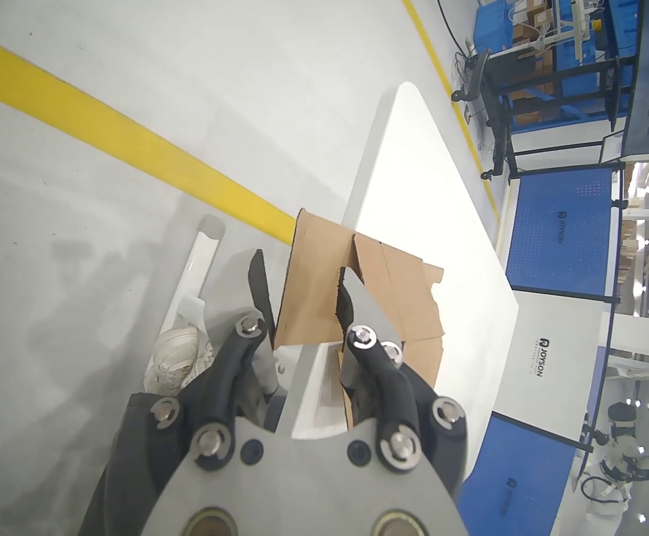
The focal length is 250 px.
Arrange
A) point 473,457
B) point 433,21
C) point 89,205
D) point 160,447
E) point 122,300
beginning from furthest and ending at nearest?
point 433,21 → point 473,457 → point 122,300 → point 89,205 → point 160,447

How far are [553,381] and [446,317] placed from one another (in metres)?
3.250

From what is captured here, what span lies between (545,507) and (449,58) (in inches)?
156.41

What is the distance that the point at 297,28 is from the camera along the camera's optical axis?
850mm

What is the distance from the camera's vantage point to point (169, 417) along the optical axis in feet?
0.212

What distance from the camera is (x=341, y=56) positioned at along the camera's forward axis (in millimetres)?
1015

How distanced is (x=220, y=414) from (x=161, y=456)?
0.057 feet

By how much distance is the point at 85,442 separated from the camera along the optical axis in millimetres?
506

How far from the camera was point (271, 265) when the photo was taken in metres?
0.853

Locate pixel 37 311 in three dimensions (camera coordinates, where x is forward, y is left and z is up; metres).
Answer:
(0.445, 0.597, -0.090)

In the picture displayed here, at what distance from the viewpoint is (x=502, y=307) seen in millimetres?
664

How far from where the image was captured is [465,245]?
36.0 centimetres

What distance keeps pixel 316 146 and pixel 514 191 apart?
3.591 m

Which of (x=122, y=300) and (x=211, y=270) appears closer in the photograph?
(x=122, y=300)

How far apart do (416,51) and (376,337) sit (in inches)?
75.72

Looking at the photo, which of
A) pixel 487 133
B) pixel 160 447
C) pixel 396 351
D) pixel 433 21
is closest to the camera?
pixel 160 447

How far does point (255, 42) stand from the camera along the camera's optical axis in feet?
2.451

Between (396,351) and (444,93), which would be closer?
(396,351)

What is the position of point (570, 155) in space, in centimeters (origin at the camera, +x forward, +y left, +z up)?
(288.5, -285.6, 130.2)

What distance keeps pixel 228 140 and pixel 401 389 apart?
2.686ft

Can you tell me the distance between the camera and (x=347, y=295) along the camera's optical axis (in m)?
0.115

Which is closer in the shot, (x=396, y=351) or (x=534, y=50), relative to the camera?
(x=396, y=351)

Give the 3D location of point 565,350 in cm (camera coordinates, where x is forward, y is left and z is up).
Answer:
(253.4, -247.1, -83.7)
